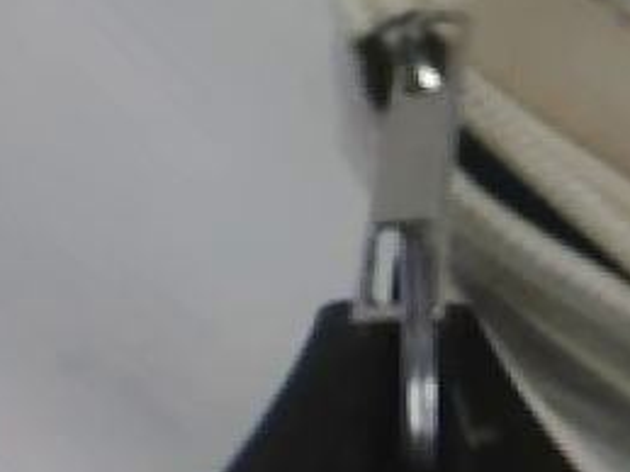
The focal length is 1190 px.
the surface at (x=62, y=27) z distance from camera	28.4 centimeters
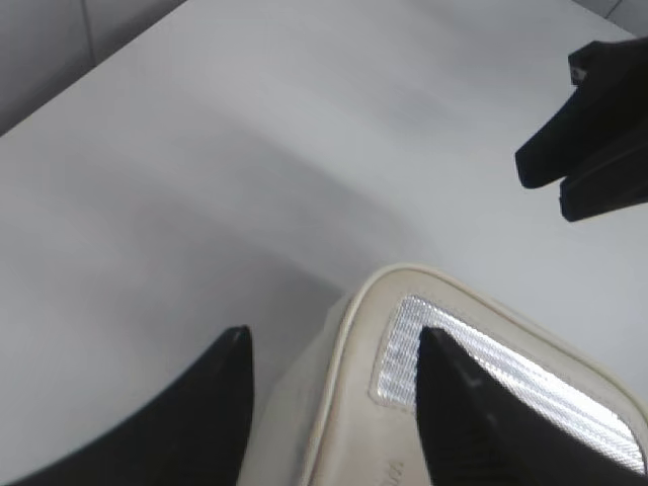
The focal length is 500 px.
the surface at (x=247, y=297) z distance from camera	34.6 centimeters
